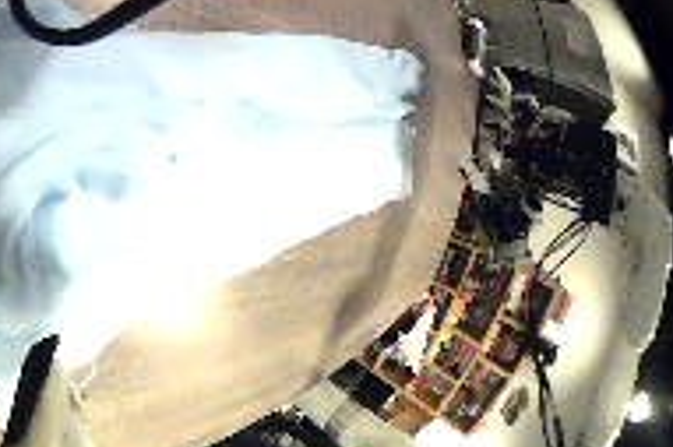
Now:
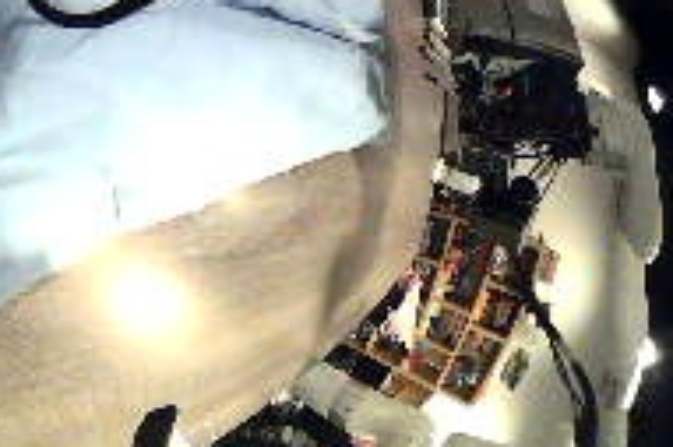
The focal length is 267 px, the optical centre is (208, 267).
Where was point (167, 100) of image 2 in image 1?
[226, 185]
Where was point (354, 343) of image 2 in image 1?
[363, 360]
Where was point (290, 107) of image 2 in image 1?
[322, 178]
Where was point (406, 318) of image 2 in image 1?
[415, 344]
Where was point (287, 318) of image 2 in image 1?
[295, 344]
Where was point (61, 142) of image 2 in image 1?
[148, 222]
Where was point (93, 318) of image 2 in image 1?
[151, 339]
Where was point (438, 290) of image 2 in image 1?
[452, 317]
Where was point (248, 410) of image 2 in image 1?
[253, 415]
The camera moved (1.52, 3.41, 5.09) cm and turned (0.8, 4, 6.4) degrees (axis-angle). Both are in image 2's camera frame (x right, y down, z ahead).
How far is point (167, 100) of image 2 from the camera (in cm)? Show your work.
Same point in image 1: (226, 185)
Lens distortion: too large to triangulate
Depth: about 12.4 cm
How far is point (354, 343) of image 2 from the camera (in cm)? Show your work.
Same point in image 1: (363, 360)
Lens distortion: too large to triangulate
Depth: about 237.5 cm
